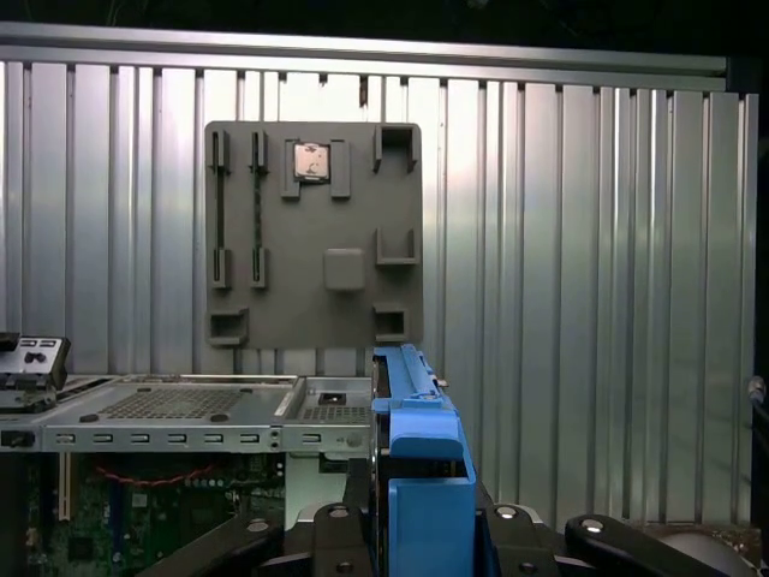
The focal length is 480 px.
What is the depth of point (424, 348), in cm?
46.8
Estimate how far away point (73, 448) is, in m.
0.283
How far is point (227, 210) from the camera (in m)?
0.448
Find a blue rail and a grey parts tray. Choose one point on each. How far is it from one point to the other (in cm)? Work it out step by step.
Blue rail: at (430, 519), depth: about 11.3 cm
Grey parts tray: at (314, 236), depth: about 45.4 cm
Difference across the image: about 13.5 cm
Depth difference = 45.4 - 11.3 = 34.1 cm
Straight-line distance = sqrt(difference across the image^2 + depth difference^2) = sqrt(13.5^2 + 34.1^2) = 36.7 cm
